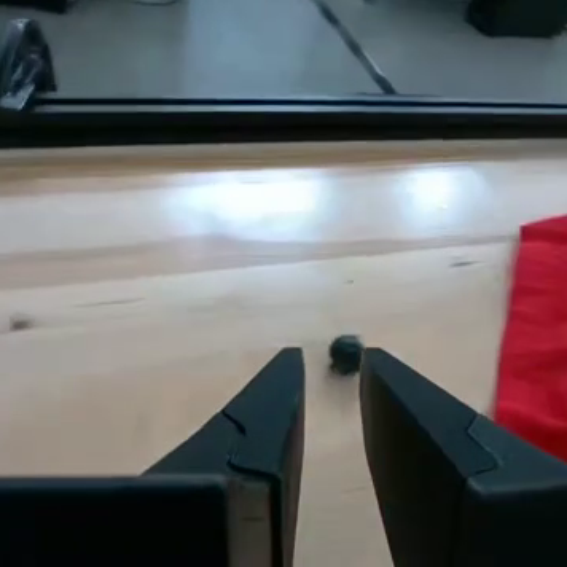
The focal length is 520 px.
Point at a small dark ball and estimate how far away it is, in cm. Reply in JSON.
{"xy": [344, 349], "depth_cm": 19.4}
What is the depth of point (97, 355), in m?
0.186
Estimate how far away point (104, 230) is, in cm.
23.0
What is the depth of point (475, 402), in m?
0.202
